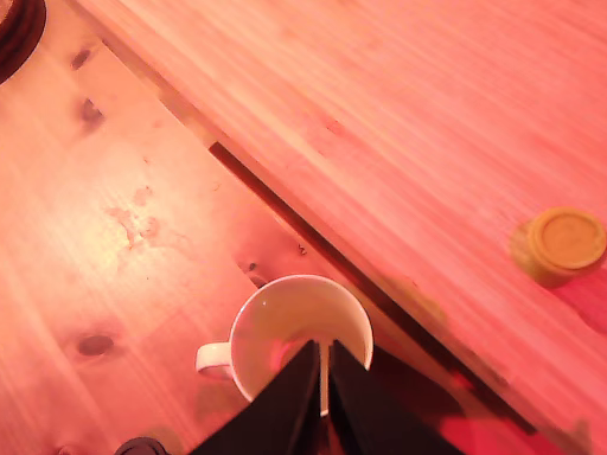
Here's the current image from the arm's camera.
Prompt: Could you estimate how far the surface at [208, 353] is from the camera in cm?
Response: 32.6 centimetres

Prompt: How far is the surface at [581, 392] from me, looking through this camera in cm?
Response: 21.8 centimetres

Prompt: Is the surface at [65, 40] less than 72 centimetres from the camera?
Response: yes

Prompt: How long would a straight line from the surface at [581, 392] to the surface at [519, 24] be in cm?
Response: 20.5 centimetres

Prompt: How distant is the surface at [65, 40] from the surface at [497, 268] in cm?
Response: 50.3 centimetres

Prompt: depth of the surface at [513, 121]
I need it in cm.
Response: 28.2 centimetres

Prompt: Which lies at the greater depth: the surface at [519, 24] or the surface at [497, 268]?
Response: the surface at [519, 24]

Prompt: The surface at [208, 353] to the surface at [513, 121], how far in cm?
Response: 21.8 centimetres

